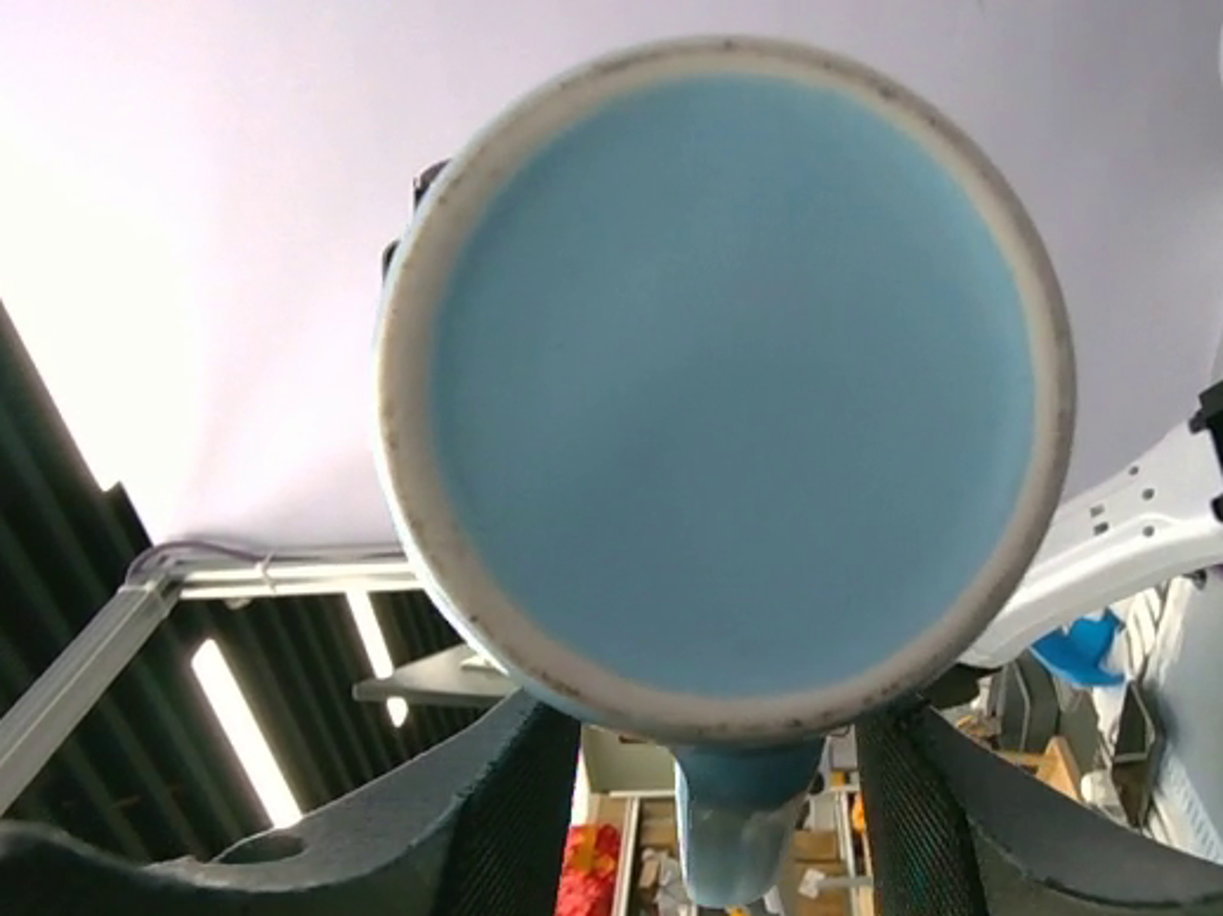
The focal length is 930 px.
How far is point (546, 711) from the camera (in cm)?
11.6
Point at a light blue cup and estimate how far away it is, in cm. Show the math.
Location: (723, 352)
Endpoints: (487, 128), (955, 657)
Span in pixels = √((955 − 487)² + (657 − 128)²) = 706 px
Real span ≈ 5.9 cm
Depth = focal length × real span ÷ span in pixels = 930 × 5.9 ÷ 706 = 7.8 cm
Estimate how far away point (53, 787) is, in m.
2.096
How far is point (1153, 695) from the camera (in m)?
0.864
